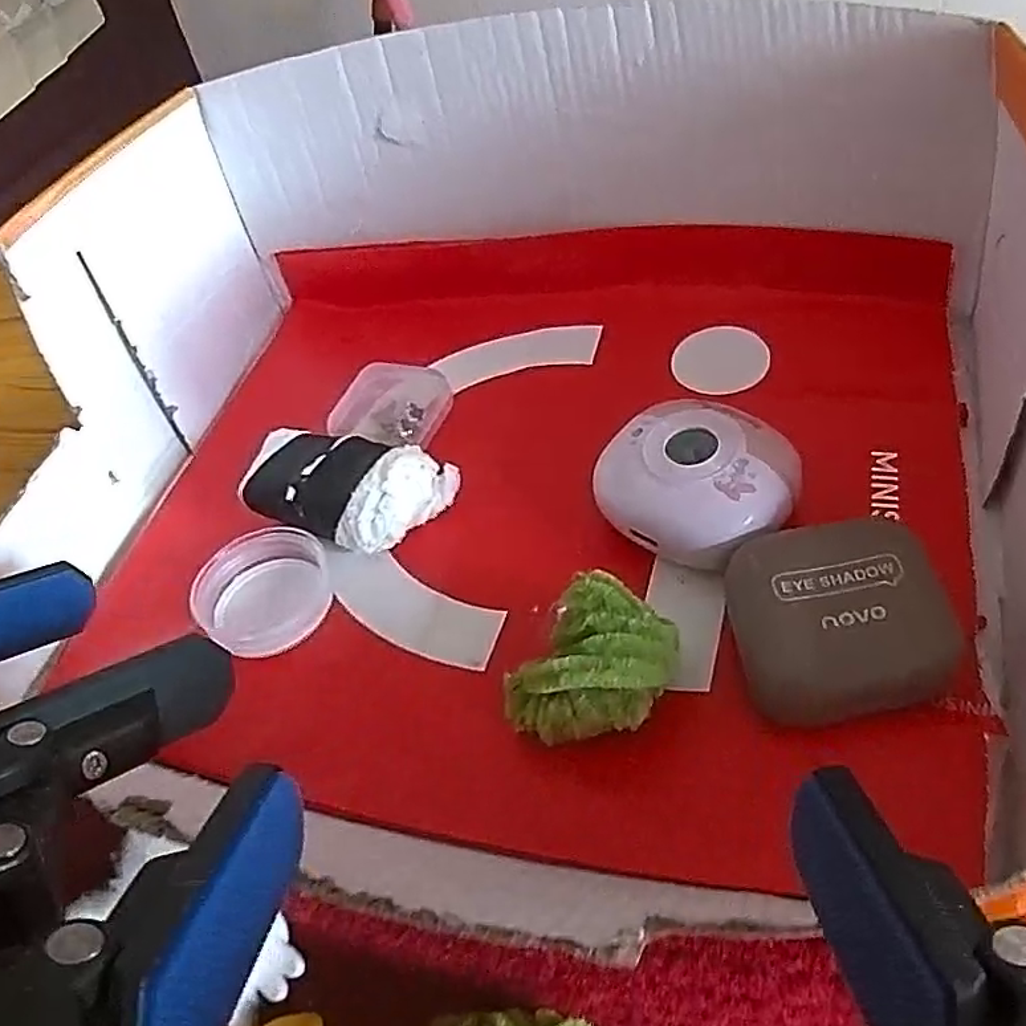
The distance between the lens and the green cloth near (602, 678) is 17 cm.
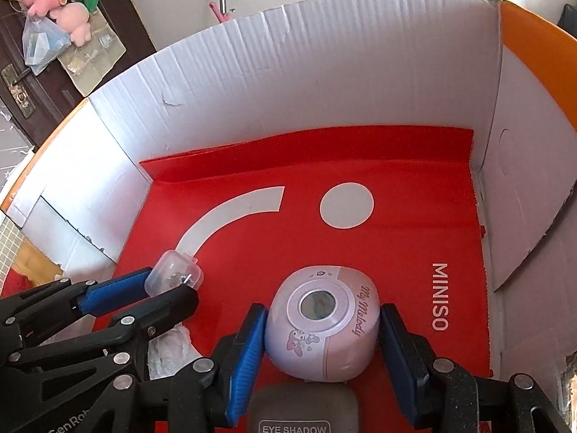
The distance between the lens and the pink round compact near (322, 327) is 10 cm.
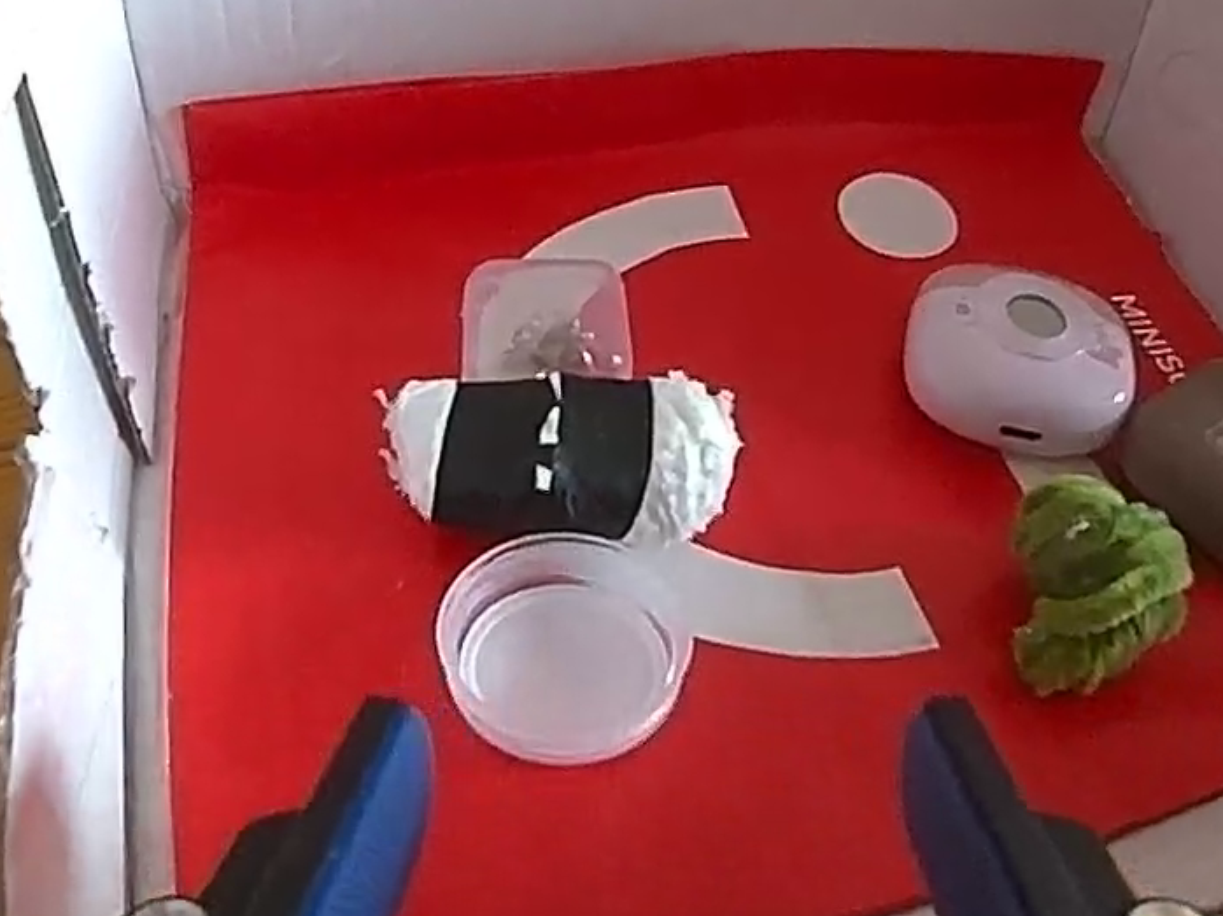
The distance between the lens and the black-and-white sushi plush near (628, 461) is 18 cm.
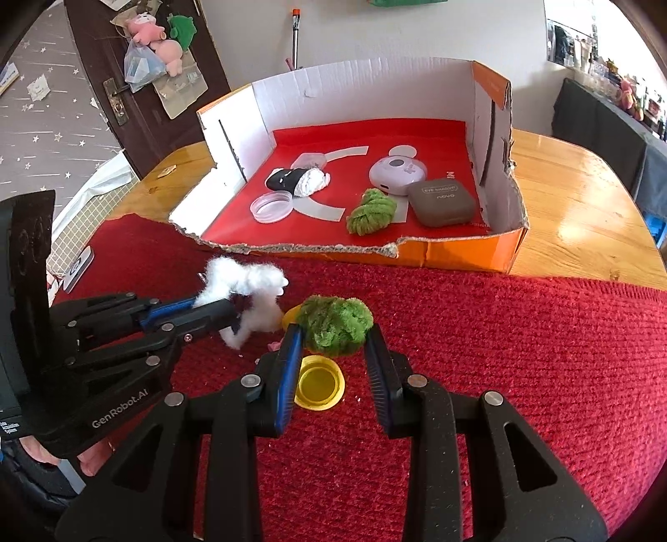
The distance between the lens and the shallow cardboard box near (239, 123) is 27 cm.
